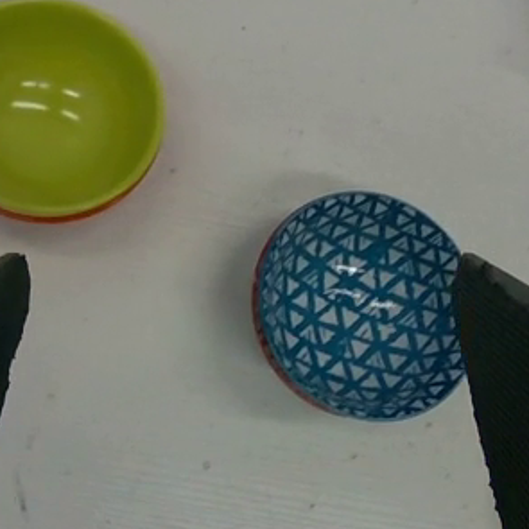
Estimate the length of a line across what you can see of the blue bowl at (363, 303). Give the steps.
Actual size ≈ 11.6 cm
Opposite edges: (351, 190), (362, 418)
Apparent size = √((362 - 351)² + (418 - 190)²) = 228 px
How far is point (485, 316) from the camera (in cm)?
12.3
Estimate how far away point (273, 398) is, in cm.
39.9
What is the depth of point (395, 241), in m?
0.393
